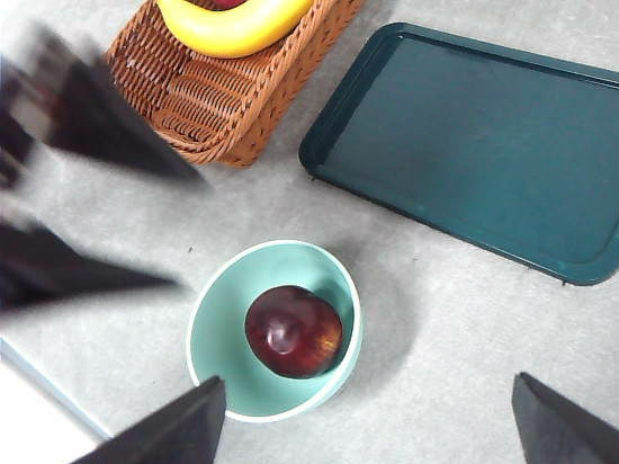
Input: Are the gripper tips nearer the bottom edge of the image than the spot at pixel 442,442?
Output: no
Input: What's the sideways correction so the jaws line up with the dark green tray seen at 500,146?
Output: 9.9 cm to the right
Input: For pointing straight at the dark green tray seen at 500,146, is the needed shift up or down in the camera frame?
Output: up
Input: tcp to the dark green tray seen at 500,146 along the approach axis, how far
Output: 28.7 cm
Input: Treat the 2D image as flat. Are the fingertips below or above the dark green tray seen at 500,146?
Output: below
